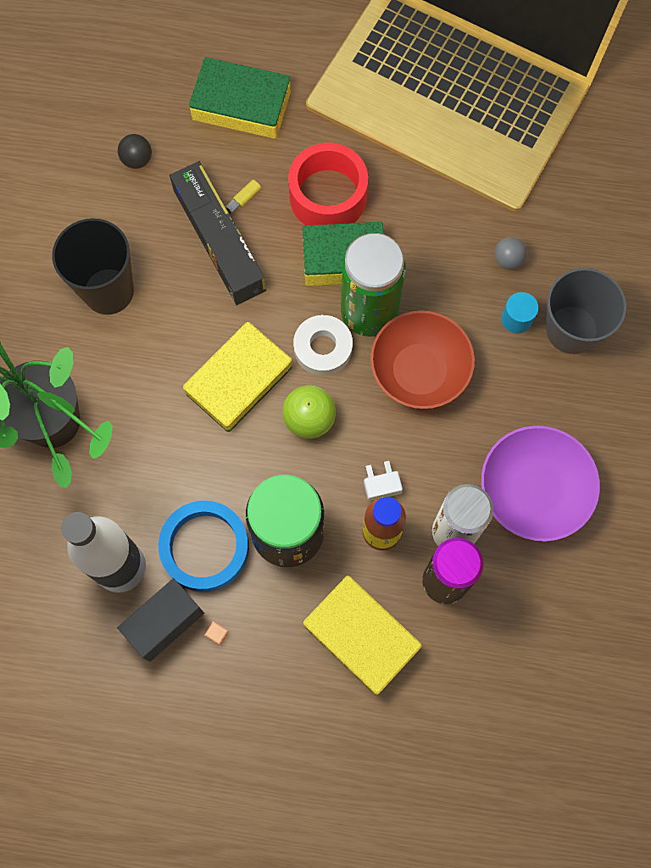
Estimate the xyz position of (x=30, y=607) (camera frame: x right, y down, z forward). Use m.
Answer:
(-0.337, 0.198, 1.262)

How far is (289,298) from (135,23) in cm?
45.0

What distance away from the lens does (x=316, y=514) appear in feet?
3.834

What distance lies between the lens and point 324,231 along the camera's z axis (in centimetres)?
135.1

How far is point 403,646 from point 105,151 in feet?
2.407

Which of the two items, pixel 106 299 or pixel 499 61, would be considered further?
pixel 499 61

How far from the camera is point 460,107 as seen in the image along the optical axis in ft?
4.684

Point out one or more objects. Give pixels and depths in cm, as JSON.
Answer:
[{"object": "bowl", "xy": [541, 483], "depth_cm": 129.8}, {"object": "box", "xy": [218, 233], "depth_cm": 134.6}]

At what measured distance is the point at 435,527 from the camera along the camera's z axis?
1246 mm

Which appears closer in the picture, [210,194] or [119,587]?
[119,587]

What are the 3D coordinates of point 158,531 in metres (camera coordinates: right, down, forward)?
(-0.194, 0.114, 1.286)

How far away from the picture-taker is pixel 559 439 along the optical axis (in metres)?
1.291

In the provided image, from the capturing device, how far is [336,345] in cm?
133.0

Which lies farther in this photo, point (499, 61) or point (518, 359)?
point (499, 61)

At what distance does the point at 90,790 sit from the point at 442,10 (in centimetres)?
106.7

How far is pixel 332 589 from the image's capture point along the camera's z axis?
1.268 metres

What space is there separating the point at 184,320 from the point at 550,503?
49.5cm

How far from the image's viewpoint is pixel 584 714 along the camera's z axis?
4.033ft
